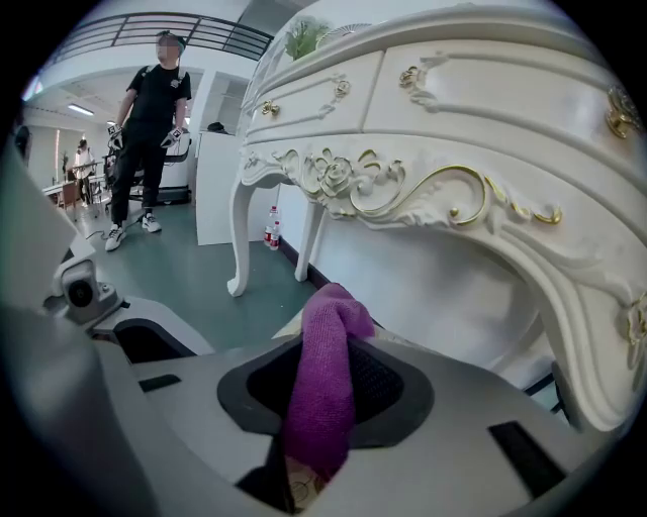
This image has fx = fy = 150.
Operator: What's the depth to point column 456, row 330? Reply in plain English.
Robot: Relative to the camera, point column 456, row 330 sits at a depth of 15.1 in.
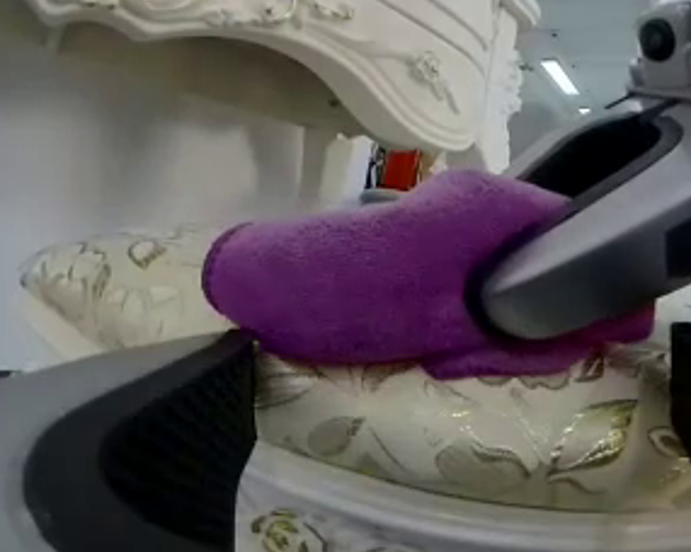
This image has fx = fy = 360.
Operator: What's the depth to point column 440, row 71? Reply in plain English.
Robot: Relative to the camera, point column 440, row 71 sits at a depth of 10.7 in.
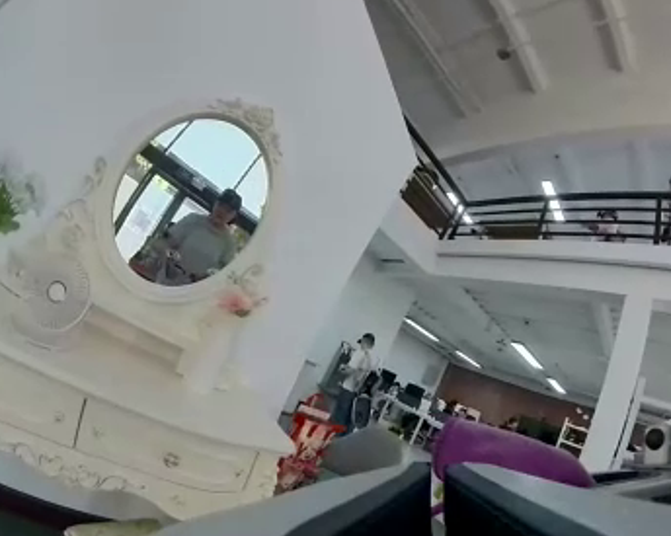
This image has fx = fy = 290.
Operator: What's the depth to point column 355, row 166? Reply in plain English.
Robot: Relative to the camera, point column 355, row 166 sits at a depth of 49.6 in.
